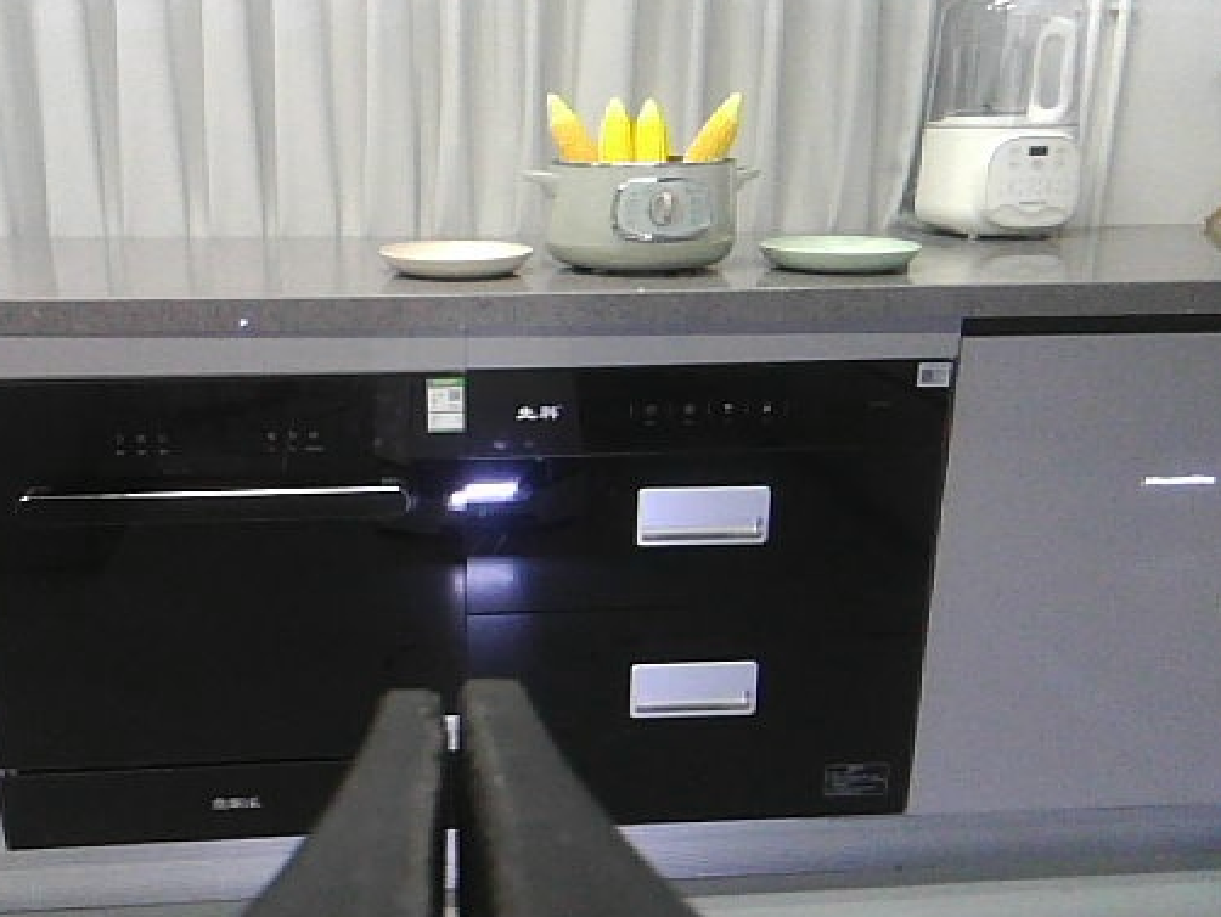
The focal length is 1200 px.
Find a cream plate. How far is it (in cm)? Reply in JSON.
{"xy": [456, 259], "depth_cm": 159.8}
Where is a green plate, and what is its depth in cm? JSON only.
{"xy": [840, 251], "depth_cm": 158.8}
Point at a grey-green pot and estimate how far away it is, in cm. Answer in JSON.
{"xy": [638, 212], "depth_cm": 143.7}
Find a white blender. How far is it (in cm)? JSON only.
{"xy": [1003, 115], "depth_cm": 183.3}
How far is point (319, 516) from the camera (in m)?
1.42
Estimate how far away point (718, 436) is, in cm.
144.3
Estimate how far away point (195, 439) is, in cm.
139.7
